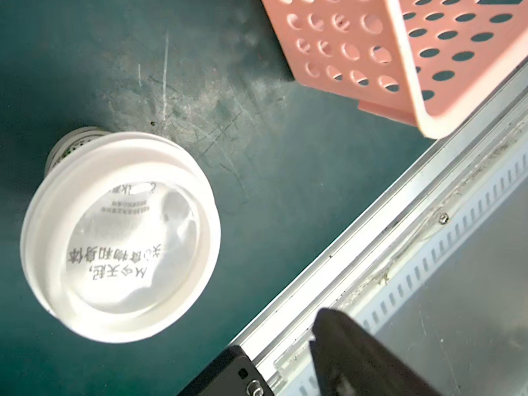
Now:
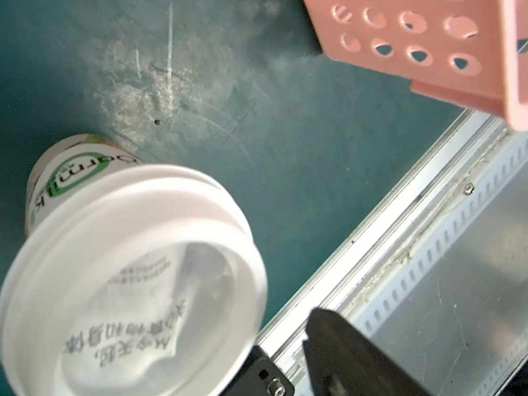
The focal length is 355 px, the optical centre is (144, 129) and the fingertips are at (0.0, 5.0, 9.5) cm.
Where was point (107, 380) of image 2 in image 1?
[99, 295]
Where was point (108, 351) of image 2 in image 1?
[99, 269]
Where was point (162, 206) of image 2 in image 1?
[144, 154]
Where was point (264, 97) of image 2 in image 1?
[244, 112]
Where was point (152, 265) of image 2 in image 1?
[135, 204]
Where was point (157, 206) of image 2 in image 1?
[141, 153]
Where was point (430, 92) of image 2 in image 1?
[370, 109]
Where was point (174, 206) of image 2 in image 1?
[153, 155]
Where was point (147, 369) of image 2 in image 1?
[129, 294]
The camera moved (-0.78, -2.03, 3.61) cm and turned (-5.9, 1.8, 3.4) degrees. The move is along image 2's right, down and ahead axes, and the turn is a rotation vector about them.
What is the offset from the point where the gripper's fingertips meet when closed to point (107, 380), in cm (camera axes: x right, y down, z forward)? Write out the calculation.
Same point in image 1: (99, 295)
Lens distortion: small
Without the rotation = (99, 295) rotated by (5.9, -1.8, -3.4) degrees = (98, 255)
Parallax in y = 255 - 380 = -125 px
Pixels from centre = 255 - 129 = 126 px
Depth = (focal length · move down - pixels from centre · move ahead) / parallax = (355 · (-2.03) - 126 · 3.61) / (-125) = (-720.65 - 454.86) / (-125) = -1175.51 / (-125) = 9.4 cm
Right of the camera ≈ -1.0 cm
Down from the camera ≈ 6.3 cm
From the fingertips = (right, down, depth) - fingertips = (-1.0, 6.3, 9.4) - (0.0, 5.0, 9.5) = (-1.0, 1.3, -0.1) cm
If I closed now, would that point be between the fingertips? maybe
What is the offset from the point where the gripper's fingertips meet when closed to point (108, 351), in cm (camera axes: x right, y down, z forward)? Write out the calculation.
Same point in image 1: (99, 269)
Lens distortion: small
Without the rotation = (99, 269) rotated by (5.9, -1.8, -3.4) degrees = (96, 231)
Parallax in y = 231 - 351 = -120 px
Pixels from centre = 231 - 129 = 102 px
Depth = (focal length · move down - pixels from centre · move ahead) / parallax = (355 · (-2.03) - 102 · 3.61) / (-120) = (-720.65 - 368.22) / (-120) = -1088.87 / (-120) = 9.1 cm
Right of the camera ≈ -0.9 cm
Down from the camera ≈ 5.3 cm
From the fingertips = (right, down, depth) - fingertips = (-0.9, 5.3, 9.1) - (0.0, 5.0, 9.5) = (-0.9, 0.3, -0.4) cm
If I closed now, would that point be between the fingertips? yes
